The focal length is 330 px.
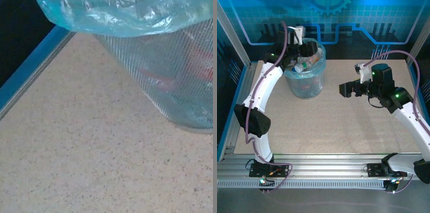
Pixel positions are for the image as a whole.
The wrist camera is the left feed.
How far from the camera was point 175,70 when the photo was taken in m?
0.347

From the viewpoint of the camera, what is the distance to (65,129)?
2.037ft

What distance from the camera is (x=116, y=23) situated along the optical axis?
0.277m

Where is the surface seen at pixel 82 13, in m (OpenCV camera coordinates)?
(-0.019, -0.078, 0.282)

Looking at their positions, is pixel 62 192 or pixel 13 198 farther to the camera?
pixel 13 198

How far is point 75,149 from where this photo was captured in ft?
1.907

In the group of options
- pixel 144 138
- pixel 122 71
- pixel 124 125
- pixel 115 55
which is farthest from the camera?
pixel 122 71

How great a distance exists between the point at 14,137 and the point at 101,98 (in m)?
0.196

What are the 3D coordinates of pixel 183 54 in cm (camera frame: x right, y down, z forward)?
(7.7, -5.2, 32.1)

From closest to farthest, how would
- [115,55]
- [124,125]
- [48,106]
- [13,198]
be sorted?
1. [115,55]
2. [124,125]
3. [13,198]
4. [48,106]

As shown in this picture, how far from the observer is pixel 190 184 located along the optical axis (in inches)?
17.22

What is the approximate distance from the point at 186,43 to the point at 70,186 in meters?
0.332

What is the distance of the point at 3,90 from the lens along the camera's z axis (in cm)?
81.2

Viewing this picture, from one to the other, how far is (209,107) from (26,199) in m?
0.350

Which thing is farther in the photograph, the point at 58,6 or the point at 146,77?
the point at 146,77

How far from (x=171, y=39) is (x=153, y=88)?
4.21 inches

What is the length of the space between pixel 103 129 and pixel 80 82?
0.140m

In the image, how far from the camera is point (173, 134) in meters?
0.495

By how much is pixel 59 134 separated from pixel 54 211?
146 mm

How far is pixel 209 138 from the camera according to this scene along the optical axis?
460 mm

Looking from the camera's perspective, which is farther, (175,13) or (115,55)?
(115,55)

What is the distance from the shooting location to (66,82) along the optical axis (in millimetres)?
696

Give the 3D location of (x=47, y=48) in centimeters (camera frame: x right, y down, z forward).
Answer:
(-13.7, -13.7, 82.1)
